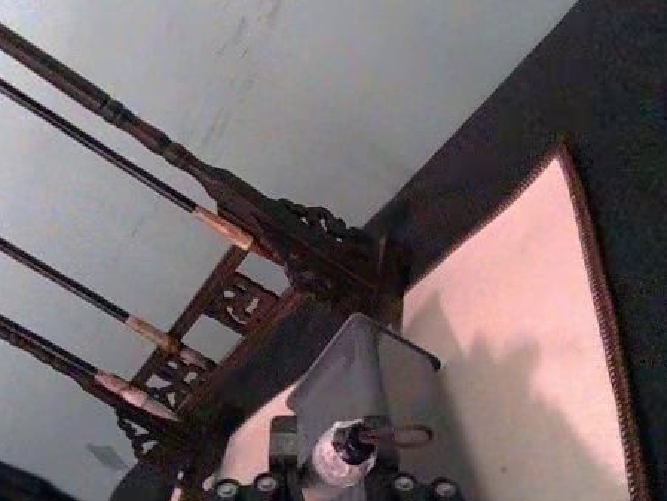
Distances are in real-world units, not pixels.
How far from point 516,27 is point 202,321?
17.44 inches

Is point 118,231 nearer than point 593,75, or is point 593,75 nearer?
point 593,75

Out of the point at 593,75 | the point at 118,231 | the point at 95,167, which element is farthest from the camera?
the point at 118,231

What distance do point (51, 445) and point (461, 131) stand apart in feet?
2.767

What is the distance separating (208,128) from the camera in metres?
0.502

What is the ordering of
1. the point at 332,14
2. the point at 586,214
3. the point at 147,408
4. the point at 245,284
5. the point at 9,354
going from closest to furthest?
the point at 586,214
the point at 245,284
the point at 332,14
the point at 147,408
the point at 9,354

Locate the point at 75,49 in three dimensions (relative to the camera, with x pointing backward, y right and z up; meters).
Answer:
(-0.473, -0.215, 0.167)

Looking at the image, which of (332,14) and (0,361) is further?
(0,361)

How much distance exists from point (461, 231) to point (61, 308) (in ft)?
1.772

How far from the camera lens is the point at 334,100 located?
0.465 m

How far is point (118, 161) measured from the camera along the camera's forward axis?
1.055 ft

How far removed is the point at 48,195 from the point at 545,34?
1.575 ft

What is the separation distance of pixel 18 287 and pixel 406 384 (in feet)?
1.978

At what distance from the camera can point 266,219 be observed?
33.5 centimetres

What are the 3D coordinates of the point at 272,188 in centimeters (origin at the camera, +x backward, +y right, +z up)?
(-52.9, -5.6, 5.7)

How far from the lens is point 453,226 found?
36.5 centimetres

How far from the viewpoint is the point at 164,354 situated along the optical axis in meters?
0.435

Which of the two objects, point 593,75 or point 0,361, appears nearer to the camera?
point 593,75

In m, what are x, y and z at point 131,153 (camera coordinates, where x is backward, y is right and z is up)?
(-0.531, -0.187, 0.089)

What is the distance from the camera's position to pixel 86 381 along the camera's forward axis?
0.474m

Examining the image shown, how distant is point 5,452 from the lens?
3.209 ft

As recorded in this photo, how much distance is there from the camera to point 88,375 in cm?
45.3

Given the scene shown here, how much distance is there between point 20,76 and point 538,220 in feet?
1.481
